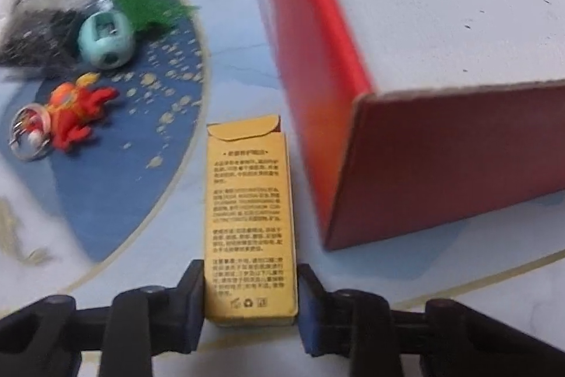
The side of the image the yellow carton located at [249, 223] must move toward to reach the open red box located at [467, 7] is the right.
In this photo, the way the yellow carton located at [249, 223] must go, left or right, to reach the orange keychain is left.
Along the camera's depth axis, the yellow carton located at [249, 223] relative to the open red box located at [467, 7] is closer.
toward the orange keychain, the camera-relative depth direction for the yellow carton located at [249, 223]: farther
